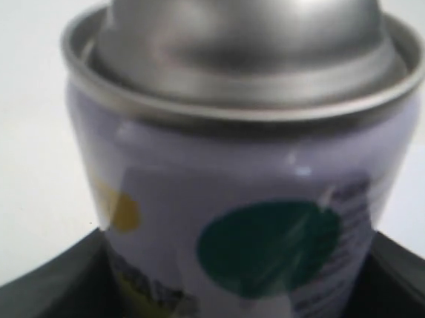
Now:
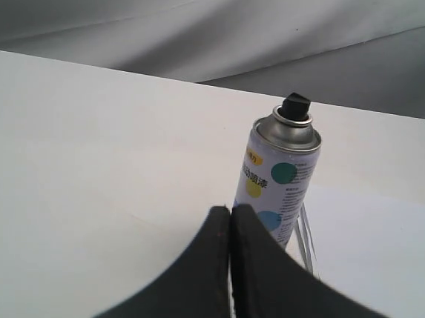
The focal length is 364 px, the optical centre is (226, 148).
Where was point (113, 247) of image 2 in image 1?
out of view
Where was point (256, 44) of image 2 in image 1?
out of view
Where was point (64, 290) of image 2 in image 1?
out of view
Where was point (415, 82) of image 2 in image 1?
out of view
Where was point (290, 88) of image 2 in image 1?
out of view
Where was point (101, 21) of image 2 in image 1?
out of view
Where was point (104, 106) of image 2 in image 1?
out of view
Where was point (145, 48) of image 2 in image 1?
out of view
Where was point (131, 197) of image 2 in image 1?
out of view
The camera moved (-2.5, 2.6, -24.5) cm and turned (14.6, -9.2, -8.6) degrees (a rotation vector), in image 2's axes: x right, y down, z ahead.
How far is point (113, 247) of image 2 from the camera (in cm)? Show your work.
In image 1: out of view, so can't triangulate
Estimated depth: about 33.3 cm
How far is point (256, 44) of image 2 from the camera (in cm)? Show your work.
In image 1: out of view, so can't triangulate
Estimated depth: about 83.7 cm
